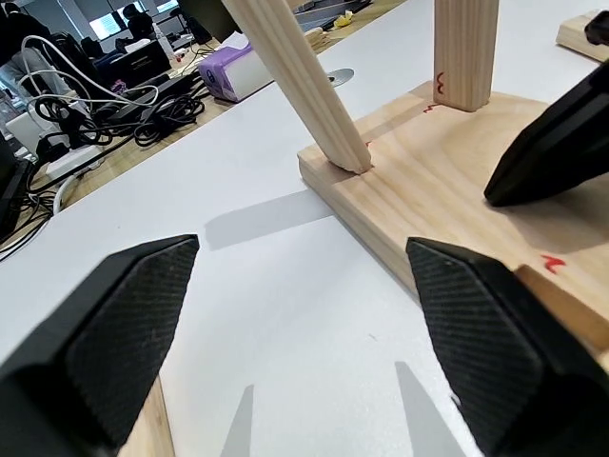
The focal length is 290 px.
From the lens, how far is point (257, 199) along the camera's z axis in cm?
25.8

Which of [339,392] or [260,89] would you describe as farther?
[260,89]

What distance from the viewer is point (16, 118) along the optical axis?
52.6cm

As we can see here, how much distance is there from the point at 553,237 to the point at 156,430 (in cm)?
19.1

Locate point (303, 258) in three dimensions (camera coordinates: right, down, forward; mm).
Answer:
(0, 14, 191)

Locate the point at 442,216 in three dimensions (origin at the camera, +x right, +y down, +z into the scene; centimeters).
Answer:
(7.0, -1.0, 14.7)

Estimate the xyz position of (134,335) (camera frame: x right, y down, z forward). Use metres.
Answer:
(-0.038, 0.022, 0.064)

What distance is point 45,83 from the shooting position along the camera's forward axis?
0.509m

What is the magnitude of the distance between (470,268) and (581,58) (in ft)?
1.123

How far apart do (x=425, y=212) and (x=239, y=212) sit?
0.517ft

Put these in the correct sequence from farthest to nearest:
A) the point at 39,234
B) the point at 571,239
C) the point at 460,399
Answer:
1. the point at 39,234
2. the point at 571,239
3. the point at 460,399

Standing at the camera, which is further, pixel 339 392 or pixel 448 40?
pixel 448 40

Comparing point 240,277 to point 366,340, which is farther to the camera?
point 240,277

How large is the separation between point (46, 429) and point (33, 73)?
71.0 cm

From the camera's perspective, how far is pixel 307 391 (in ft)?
0.436

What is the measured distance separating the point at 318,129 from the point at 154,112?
1.575 feet

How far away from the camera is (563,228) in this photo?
0.123 m

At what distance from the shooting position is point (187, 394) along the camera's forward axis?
0.150 m

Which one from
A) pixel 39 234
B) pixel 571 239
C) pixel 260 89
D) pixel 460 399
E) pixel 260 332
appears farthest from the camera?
pixel 260 89

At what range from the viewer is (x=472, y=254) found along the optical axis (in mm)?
73

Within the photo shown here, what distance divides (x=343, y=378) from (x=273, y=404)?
0.113 feet

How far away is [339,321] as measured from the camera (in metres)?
0.153

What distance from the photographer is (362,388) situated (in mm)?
127
